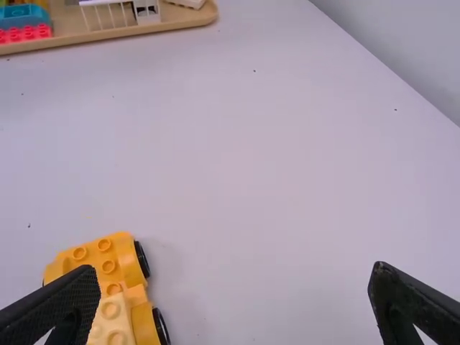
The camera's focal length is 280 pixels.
Give the distance from the end effector fingertips to the pale yellow brick @ (111,316). Report lengths in meters. Digits only.

0.097

